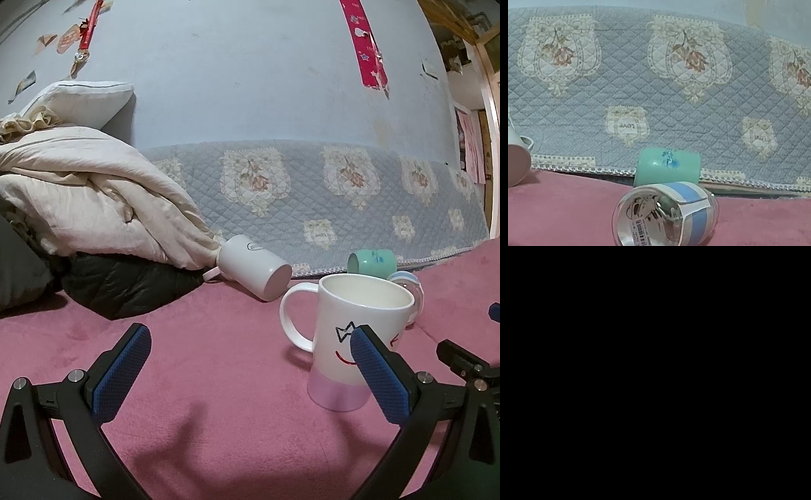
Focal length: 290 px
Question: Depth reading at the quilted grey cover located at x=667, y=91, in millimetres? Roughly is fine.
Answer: 603 mm.

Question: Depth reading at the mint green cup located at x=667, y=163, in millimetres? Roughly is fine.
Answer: 392 mm.

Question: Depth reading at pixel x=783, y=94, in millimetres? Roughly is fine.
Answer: 638 mm.

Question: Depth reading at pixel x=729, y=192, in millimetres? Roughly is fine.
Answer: 523 mm.

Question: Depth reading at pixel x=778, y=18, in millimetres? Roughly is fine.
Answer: 726 mm.

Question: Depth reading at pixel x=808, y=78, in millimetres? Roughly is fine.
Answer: 654 mm.

